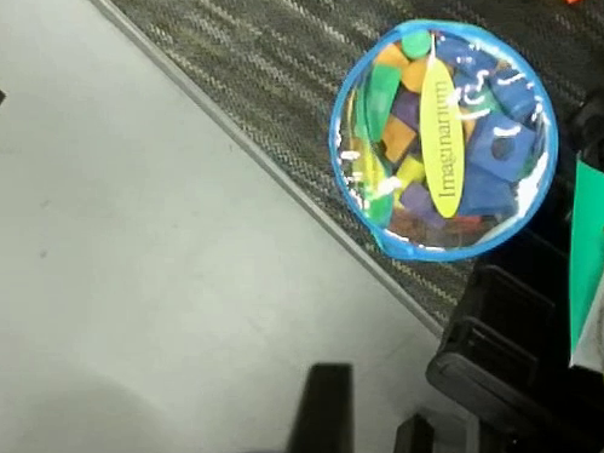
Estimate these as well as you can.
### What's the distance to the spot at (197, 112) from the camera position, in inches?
61.6 in

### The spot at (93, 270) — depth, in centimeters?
168.8 cm

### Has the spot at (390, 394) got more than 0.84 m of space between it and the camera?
yes

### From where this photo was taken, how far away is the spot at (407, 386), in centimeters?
164.0 cm

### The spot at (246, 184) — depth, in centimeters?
158.5 cm

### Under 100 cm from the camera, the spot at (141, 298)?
no

